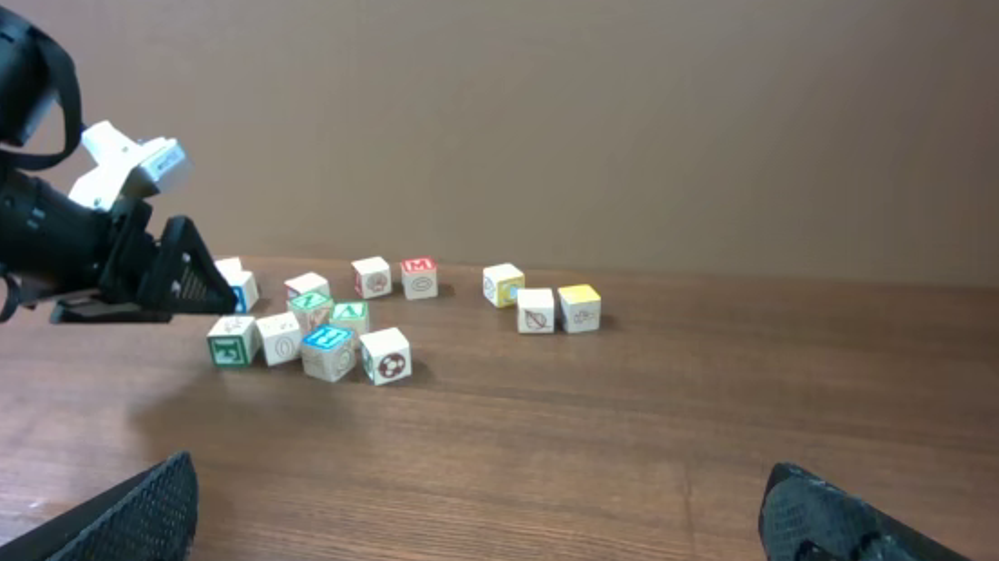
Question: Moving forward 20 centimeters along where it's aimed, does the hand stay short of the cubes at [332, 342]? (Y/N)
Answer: Y

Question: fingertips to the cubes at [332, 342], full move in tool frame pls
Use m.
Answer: You'd move 0.114 meters left, 0.161 meters down and 0.313 meters forward.

